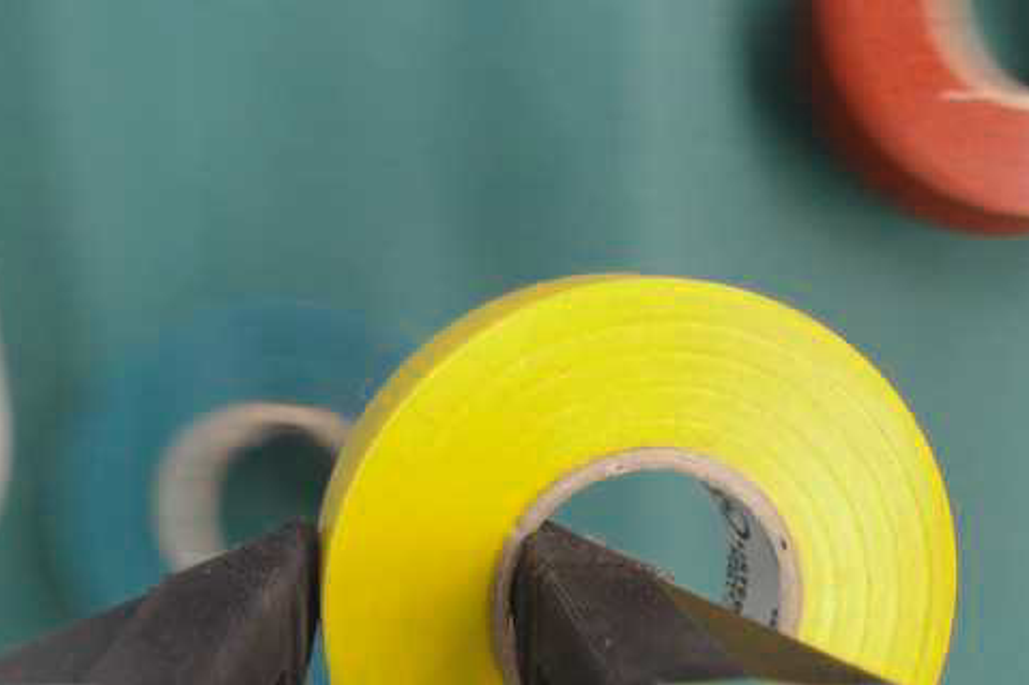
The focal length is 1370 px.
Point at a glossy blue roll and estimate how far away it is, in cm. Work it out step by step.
Pixel: (278, 353)
Opposite edges: (51, 542), (327, 309)
Apparent size = sqrt((327 - 51)^2 + (542 - 309)^2) = 361 px
Actual size: about 6.6 cm
Depth = focal length * actual size / apparent size = 1370 * 6.6 / 361 = 25.0 cm
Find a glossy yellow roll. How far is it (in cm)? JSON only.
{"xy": [568, 385], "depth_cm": 14.2}
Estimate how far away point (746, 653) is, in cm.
10.6
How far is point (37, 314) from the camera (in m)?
0.25
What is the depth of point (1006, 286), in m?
0.26
